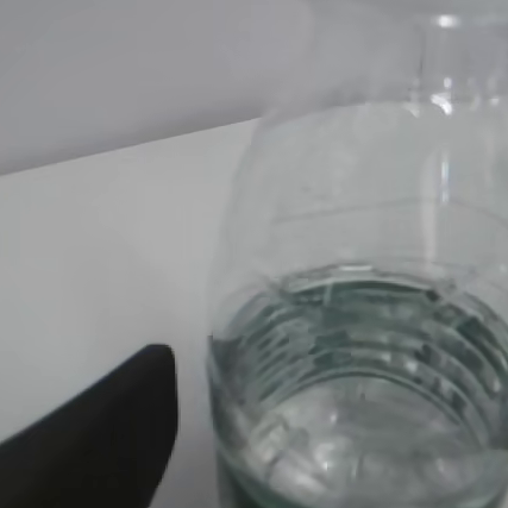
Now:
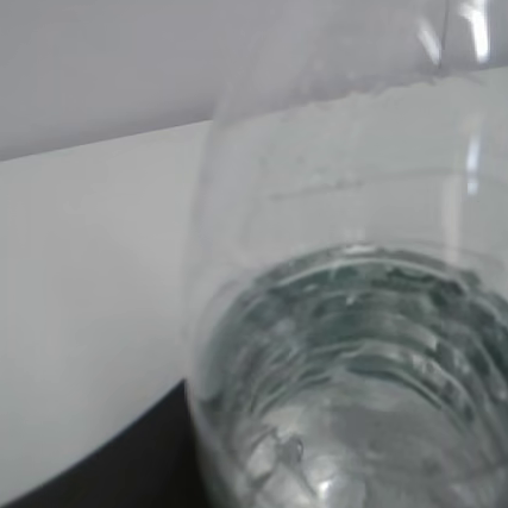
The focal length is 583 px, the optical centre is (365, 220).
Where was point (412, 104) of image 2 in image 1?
[397, 108]
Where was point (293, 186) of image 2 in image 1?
[286, 188]
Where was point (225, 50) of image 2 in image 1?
[219, 60]
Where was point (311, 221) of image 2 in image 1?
[303, 221]
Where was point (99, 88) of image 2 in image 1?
[102, 99]
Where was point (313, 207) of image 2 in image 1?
[305, 207]
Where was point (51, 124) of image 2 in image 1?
[57, 133]
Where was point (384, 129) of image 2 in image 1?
[371, 132]
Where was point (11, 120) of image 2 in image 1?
[20, 130]
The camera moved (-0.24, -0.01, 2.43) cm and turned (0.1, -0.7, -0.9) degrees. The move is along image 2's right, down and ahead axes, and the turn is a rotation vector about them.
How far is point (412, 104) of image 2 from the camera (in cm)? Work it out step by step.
Match in image 1: (397, 108)
Lens distortion: small
Corrected for the turn = (397, 108) rotated by (-0.1, 0.7, 0.9) degrees = (406, 110)
Disparity in x = 406 - 412 = -6 px, too small to triangulate
Depth by eye: about 43.9 cm
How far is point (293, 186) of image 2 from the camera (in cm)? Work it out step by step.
Match in image 1: (286, 188)
Lens distortion: small
Corrected for the turn = (286, 188) rotated by (-0.1, 0.7, 0.9) degrees = (294, 188)
Disparity in y = 188 - 186 = 2 px, too small to triangulate
Depth by eye: about 31.8 cm
